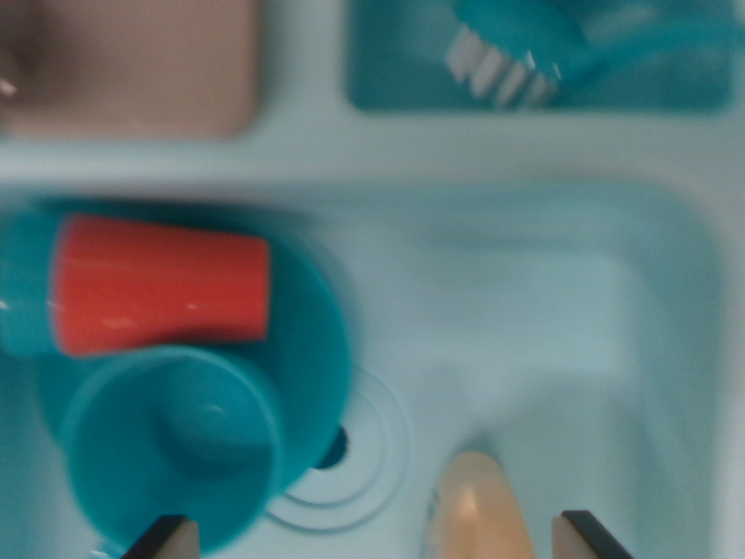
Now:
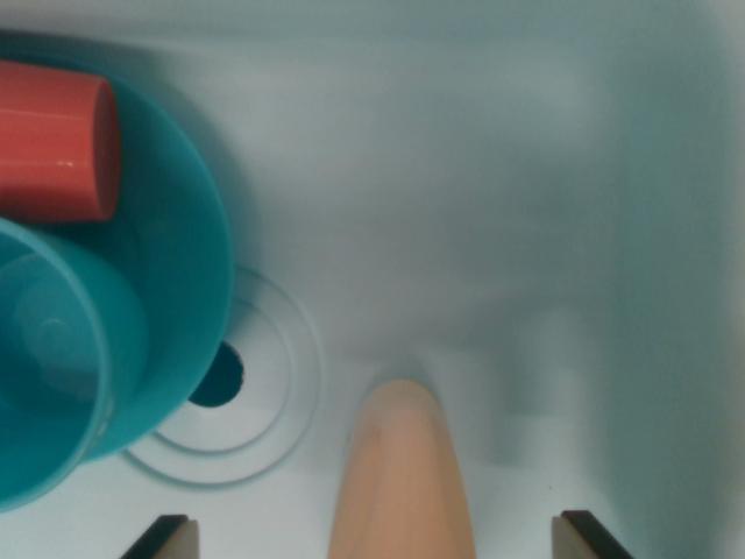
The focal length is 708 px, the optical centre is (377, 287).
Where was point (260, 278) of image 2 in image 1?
[363, 371]
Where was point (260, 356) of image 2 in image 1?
[362, 431]
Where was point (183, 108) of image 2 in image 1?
[308, 246]
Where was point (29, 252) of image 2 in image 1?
[196, 357]
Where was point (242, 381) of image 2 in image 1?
[346, 449]
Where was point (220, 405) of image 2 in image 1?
[331, 468]
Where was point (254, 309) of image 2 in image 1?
[358, 394]
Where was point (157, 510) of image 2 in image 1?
[283, 550]
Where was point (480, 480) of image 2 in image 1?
[533, 526]
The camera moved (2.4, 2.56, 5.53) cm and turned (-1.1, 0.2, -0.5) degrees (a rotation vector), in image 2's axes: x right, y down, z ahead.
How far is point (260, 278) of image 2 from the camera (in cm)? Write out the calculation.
Match in image 1: (363, 371)
Lens distortion: small
Corrected for the turn = (363, 371) rotated by (1.1, -0.2, 0.5) degrees = (360, 357)
Disparity in x = 360 - 260 = 100 px
Pixels from centre = 360 - 377 = -17 px
Depth = (focal length * move right - pixels from centre * move ahead) / disparity = (708 * 2.4 - (-17) * 5.53) / 100 = (1699.2 - (-94.01)) / 100 = 1793.21 / 100 = 17.9 cm
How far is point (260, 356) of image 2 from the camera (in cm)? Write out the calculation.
Match in image 1: (362, 431)
Lens distortion: small
Corrected for the turn = (362, 431) rotated by (1.1, -0.2, 0.5) degrees = (358, 417)
Disparity in x = 358 - 260 = 98 px
Pixels from centre = 358 - 377 = -19 px
Depth = (focal length * move right - pixels from centre * move ahead) / disparity = (708 * 2.4 - (-19) * 5.53) / 98 = (1699.2 - (-105.07)) / 98 = 1804.27 / 98 = 18.4 cm
